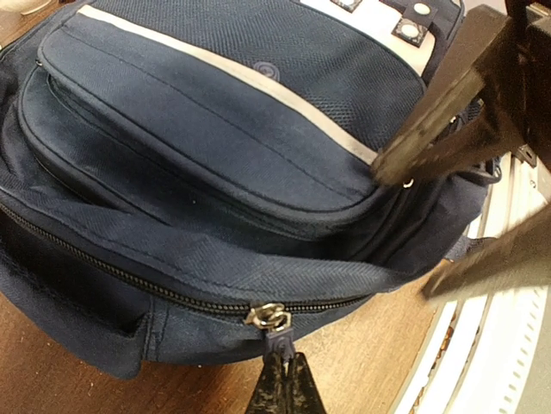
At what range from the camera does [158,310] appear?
0.319ft

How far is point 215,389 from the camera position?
13.5 cm

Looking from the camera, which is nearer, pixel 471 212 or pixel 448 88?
pixel 448 88

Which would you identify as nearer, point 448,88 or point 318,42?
point 448,88

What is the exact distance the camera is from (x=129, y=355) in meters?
0.099

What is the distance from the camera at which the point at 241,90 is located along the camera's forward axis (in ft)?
0.386

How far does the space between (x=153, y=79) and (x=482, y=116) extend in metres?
0.146

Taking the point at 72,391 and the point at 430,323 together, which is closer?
the point at 72,391

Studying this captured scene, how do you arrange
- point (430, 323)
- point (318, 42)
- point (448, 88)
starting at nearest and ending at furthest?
1. point (448, 88)
2. point (318, 42)
3. point (430, 323)

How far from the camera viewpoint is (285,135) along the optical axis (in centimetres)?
11.4

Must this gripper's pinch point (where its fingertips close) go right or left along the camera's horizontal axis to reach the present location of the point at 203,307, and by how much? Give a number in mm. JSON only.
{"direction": "left", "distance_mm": 24}

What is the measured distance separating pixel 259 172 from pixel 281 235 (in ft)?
0.085

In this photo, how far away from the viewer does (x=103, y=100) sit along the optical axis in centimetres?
10.2

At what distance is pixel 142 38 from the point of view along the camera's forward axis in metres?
0.121

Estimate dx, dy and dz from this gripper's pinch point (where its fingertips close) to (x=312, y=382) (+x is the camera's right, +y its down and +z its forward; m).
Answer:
(0.007, -0.006, -0.020)

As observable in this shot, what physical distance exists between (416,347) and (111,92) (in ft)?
0.727

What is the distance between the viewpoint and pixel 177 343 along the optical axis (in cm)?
10.2

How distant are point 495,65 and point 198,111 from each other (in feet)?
0.365

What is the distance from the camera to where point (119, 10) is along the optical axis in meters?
0.131

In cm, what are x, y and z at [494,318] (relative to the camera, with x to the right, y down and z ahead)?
(16.8, 8.1, 17.8)

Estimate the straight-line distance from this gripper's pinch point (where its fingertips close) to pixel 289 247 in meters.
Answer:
0.045

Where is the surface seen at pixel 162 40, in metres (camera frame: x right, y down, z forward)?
(-0.062, -0.091, 0.122)

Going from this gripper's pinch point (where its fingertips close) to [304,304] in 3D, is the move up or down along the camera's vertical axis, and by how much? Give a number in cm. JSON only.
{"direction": "up", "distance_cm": 2.6}

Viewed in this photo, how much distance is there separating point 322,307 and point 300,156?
5.7cm

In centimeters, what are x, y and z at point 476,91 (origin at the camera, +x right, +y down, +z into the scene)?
(6.4, -4.1, 7.5)

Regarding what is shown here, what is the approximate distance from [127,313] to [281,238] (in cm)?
7.0

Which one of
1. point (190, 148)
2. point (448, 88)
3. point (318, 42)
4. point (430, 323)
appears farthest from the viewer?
point (430, 323)
